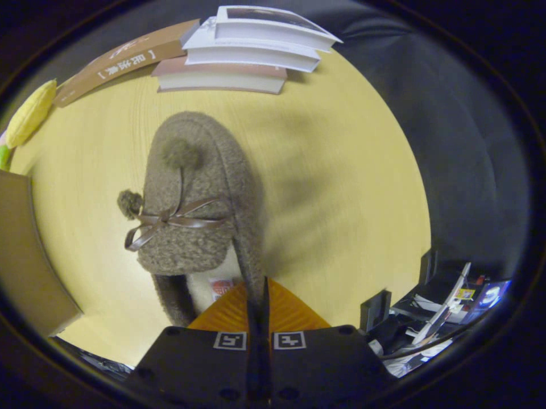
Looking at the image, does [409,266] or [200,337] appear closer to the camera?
[200,337]

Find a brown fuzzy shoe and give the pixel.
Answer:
(194, 210)

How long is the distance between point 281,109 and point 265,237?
182 mm

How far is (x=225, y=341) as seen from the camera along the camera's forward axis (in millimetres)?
56

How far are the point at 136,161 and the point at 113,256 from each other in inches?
5.02

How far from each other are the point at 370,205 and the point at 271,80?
8.90 inches

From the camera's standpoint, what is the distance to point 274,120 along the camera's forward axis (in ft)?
0.678

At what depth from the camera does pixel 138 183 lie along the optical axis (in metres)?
0.160

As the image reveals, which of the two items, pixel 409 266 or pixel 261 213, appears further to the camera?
pixel 409 266

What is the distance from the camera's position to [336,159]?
22.4 centimetres

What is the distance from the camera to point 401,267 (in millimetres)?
248

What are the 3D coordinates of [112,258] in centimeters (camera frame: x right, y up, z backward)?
(-18.0, -6.8, -14.3)

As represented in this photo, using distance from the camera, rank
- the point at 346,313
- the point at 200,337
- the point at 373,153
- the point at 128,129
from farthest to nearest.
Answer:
1. the point at 373,153
2. the point at 346,313
3. the point at 128,129
4. the point at 200,337

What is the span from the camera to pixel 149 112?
0.167m

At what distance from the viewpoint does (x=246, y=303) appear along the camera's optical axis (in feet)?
0.330

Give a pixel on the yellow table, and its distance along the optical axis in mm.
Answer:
(342,187), 222 mm

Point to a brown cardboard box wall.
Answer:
(18,250)

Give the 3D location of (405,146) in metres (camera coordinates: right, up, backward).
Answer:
(0.256, 0.129, -0.275)

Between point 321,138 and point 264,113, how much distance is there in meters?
0.080

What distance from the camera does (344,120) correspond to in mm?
236
